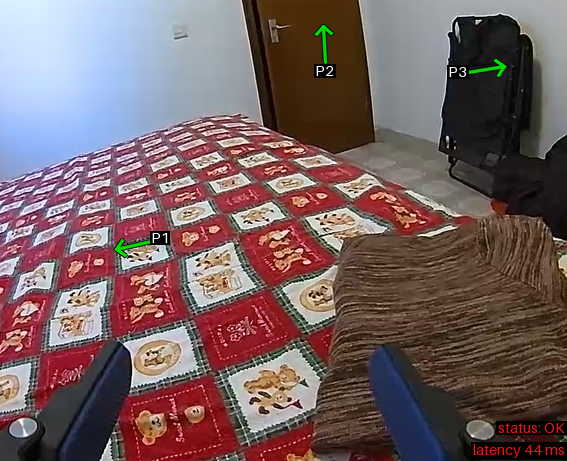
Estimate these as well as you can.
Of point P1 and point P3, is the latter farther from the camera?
yes
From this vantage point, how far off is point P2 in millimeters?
It's roughly 2430 mm from the lens.
